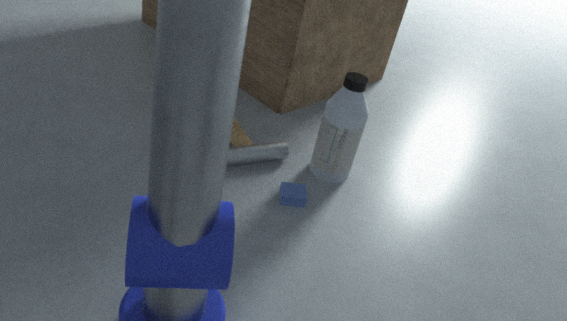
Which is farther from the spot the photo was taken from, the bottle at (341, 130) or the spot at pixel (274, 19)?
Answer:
the spot at pixel (274, 19)
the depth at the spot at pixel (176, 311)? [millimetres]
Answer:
414 mm
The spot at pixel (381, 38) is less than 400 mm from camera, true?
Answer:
no
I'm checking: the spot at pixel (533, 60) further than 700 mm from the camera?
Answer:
yes
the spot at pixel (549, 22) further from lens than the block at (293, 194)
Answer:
yes
